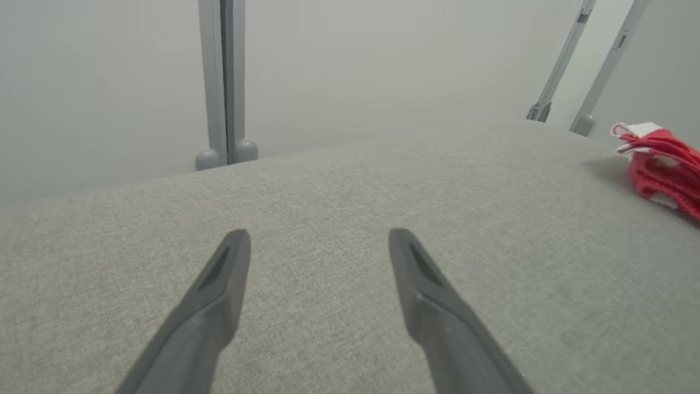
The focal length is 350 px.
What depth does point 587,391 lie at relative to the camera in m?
0.15

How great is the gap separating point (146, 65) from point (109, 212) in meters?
0.32

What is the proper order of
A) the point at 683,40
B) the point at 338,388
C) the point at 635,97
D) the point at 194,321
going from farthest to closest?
1. the point at 635,97
2. the point at 683,40
3. the point at 338,388
4. the point at 194,321

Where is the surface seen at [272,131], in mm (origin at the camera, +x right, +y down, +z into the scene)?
(-140, -118, 636)

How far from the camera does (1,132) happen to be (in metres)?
0.38

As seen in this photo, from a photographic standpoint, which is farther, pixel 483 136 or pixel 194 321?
pixel 483 136

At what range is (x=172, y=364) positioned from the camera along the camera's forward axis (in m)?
0.06

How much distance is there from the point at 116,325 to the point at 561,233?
276 millimetres

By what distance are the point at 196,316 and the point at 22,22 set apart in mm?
477

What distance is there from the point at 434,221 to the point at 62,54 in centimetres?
45.6

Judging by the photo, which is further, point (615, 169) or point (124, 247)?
point (615, 169)

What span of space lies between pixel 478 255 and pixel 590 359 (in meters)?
0.07

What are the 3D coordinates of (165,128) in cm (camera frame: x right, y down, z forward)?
(-27.2, -10.1, 50.4)

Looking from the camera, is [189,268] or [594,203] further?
[594,203]

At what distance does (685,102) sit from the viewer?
2.637ft

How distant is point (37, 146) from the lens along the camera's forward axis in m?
0.41

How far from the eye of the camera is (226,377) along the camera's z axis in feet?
0.42

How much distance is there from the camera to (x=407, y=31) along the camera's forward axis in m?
0.69

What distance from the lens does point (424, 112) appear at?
84.0 centimetres

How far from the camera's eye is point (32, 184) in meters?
0.42

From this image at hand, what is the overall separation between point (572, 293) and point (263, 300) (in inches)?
6.75

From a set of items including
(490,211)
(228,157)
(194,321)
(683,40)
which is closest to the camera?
(194,321)

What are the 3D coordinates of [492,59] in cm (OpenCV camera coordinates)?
(33.8, -32.8, 86.8)
